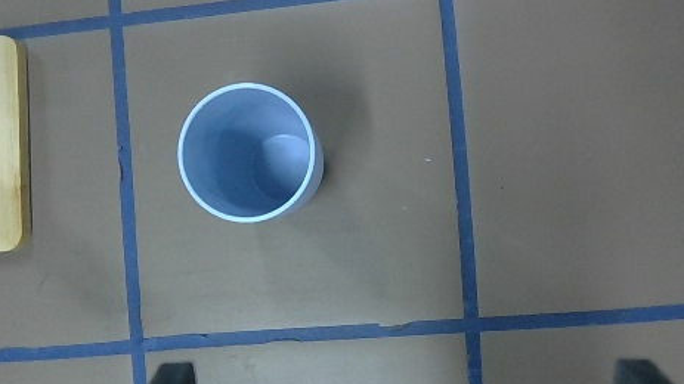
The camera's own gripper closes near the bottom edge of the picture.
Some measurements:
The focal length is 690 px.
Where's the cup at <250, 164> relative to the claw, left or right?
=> Left
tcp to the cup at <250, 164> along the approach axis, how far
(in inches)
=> Around 13.0 in
